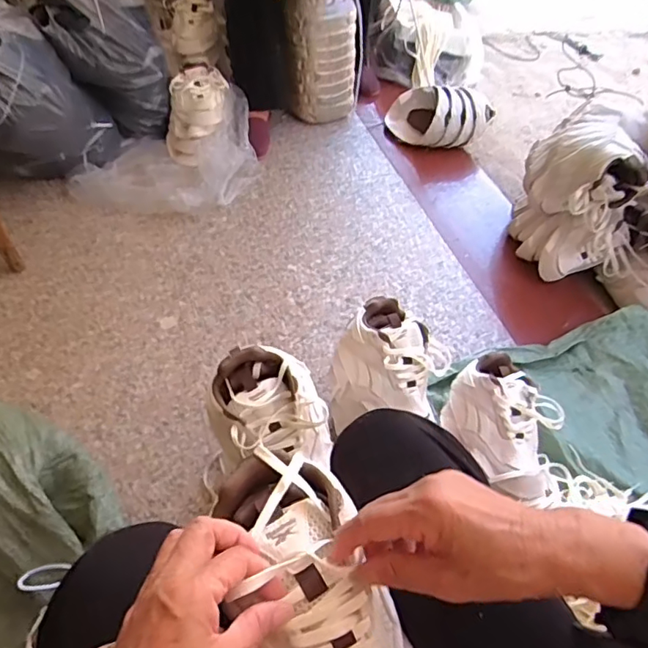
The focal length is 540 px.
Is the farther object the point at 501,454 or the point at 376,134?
the point at 376,134

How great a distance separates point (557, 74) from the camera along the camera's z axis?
2009 mm

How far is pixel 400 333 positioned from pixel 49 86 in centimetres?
92.9

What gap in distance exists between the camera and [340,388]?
82.0 cm

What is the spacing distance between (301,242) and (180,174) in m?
0.373

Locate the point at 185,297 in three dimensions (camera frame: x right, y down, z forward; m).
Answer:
(-0.284, -0.055, 1.103)

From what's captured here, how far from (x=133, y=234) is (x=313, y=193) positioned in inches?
17.37

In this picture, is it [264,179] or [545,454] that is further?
[264,179]

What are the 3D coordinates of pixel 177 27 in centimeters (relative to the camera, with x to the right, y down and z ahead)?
(-40.0, -81.1, 146.7)

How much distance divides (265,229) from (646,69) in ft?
6.408

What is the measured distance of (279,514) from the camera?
0.388m

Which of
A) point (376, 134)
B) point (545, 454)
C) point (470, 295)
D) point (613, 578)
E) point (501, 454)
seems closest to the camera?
point (613, 578)

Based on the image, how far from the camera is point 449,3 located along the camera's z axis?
71.51 inches

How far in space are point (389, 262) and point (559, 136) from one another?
0.443m

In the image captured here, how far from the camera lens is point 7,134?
3.670 feet

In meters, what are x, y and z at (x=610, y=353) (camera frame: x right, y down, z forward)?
(0.546, 0.057, 1.023)

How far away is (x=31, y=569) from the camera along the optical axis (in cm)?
69.1

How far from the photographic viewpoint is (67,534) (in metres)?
0.710

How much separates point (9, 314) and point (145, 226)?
1.123ft

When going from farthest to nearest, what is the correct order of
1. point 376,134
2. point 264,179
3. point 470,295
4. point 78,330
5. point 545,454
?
point 376,134
point 264,179
point 470,295
point 78,330
point 545,454

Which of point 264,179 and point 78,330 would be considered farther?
point 264,179

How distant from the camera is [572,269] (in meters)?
1.140

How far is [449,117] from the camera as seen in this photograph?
1.411m
